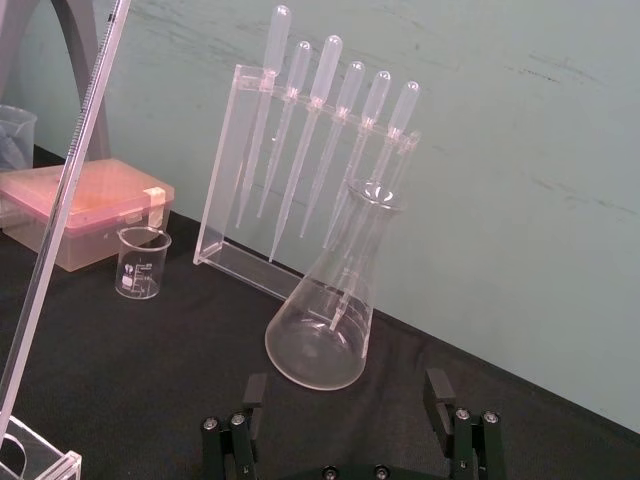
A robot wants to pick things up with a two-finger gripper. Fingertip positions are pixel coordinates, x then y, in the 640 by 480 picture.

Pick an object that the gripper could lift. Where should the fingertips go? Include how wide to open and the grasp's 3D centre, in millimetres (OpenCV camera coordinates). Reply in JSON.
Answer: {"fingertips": [[100, 264], [179, 271]], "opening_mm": 60, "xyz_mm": [-151, 18, 324]}

